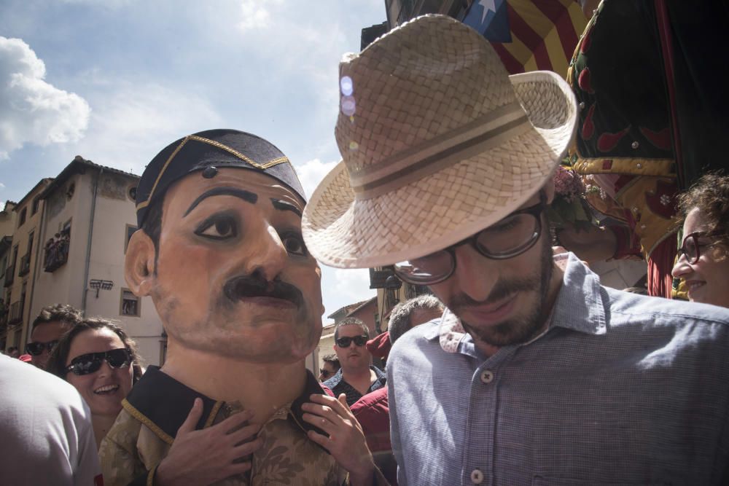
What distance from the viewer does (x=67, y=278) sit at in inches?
624

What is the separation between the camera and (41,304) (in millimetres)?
18000

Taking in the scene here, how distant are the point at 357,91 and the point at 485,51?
1.23ft

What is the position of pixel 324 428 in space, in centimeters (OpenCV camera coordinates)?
(-16, 75, 182)

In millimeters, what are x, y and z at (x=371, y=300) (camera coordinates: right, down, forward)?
(357, 2969, 23219)

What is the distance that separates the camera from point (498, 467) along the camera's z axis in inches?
48.7

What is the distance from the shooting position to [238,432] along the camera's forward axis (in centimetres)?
170

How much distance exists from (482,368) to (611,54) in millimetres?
1664

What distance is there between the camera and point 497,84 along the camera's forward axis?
4.13 feet

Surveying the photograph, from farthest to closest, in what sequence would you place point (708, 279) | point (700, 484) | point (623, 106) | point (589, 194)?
point (589, 194) → point (623, 106) → point (708, 279) → point (700, 484)

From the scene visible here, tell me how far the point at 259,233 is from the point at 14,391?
104 cm

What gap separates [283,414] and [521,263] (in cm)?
122

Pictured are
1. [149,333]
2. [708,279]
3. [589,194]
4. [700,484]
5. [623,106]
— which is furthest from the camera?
[149,333]

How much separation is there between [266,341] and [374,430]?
0.87 metres

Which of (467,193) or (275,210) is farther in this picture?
(275,210)

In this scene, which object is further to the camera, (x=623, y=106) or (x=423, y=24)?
(x=623, y=106)

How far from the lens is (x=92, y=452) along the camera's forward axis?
1.45 meters

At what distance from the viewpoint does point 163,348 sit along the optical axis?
16125mm

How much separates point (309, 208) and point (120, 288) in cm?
1717

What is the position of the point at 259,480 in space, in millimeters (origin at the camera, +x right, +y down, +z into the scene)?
(-408, 920, 1743)

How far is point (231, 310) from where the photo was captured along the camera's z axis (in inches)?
75.5

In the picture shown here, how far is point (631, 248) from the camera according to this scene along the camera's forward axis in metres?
2.79

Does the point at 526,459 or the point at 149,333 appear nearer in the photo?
the point at 526,459
